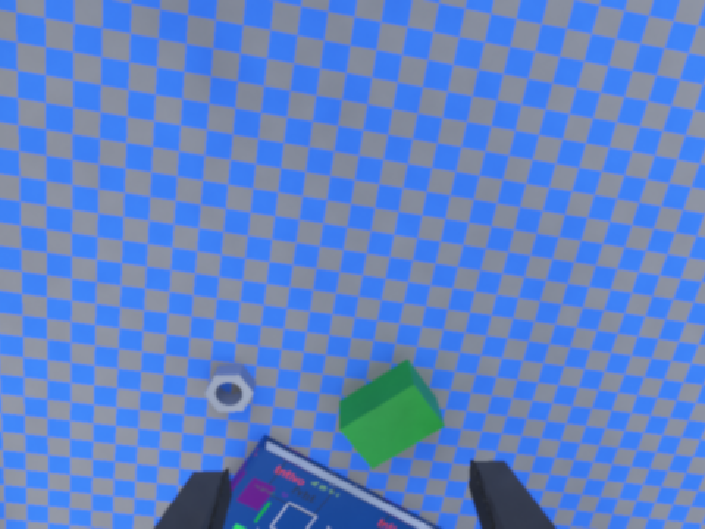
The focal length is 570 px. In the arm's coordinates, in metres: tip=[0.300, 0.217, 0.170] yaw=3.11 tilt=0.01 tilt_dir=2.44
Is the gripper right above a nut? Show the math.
Nut: at (228, 398)
Going straight down, the gripper lands at: (344, 261)
Offset right in the picture ≈ -0.056 m
Offset up in the picture ≈ -0.066 m
Picture right, in the arm's axes = (cos(yaw), sin(yaw)) = (cos(3.11), sin(3.11)) = (-1.000, 0.032)
Picture up, in the arm's axes = (-sin(yaw), cos(yaw)) = (-0.032, -1.000)
Move = offset right × picture right + offset up × picture up = -0.056 × (-1.000, 0.032) + (-0.066) × (-0.032, -1.000) = (0.058, 0.064) m
Target = tip + move = (0.300, 0.217) + (0.058, 0.064) = (0.358, 0.281) m
Distance to move = √(0.058² + 0.064²) = 0.086 m
Lined up (within 0.02 m)? 0.086 ≥ 0.02, so no
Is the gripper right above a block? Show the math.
Block: at (389, 415)
Going straight down, the gripper lands at: (344, 261)
Offset right in the picture ≈ 0.019 m
Offset up in the picture ≈ -0.064 m
Picture right, in the arm's axes = (cos(yaw), sin(yaw)) = (cos(3.11), sin(3.11)) = (-1.000, 0.032)
Picture up, in the arm's axes = (-sin(yaw), cos(yaw)) = (-0.032, -1.000)
Move = offset right × picture right + offset up × picture up = 0.019 × (-1.000, 0.032) + (-0.064) × (-0.032, -1.000) = (-0.017, 0.065) m
Target = tip + move = (0.300, 0.217) + (-0.017, 0.065) = (0.283, 0.282) m
Distance to move = √((-0.017)² + 0.065²) = 0.067 m
Lined up (within 0.02 m)? 0.067 ≥ 0.02, so no
